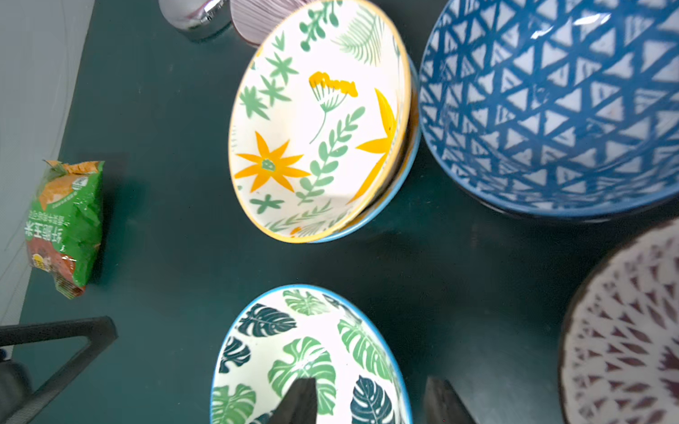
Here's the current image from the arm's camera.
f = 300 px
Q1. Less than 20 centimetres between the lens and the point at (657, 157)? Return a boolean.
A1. true

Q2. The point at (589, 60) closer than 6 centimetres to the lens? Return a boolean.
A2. false

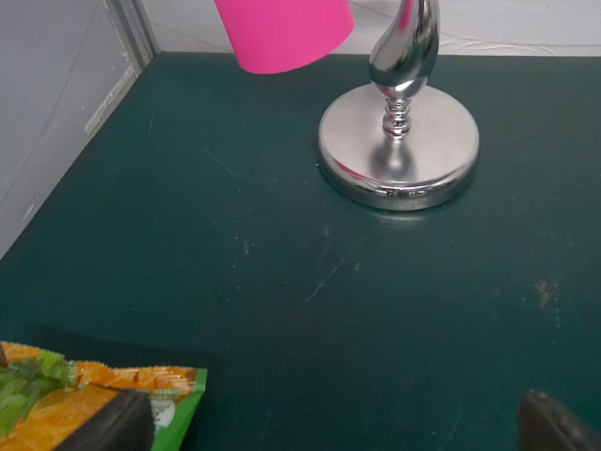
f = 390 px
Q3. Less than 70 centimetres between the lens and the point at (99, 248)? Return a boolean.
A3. true

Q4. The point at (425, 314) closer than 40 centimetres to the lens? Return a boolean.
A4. true

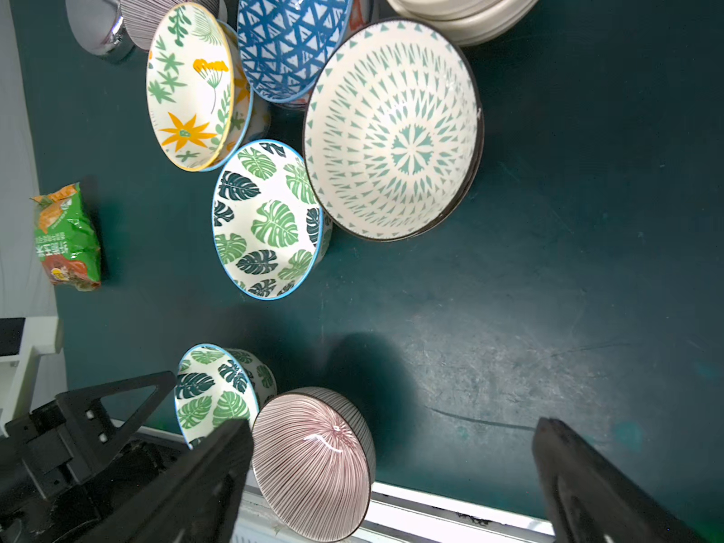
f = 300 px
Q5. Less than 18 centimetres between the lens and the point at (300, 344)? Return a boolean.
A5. false

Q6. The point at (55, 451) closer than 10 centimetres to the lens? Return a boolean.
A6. false

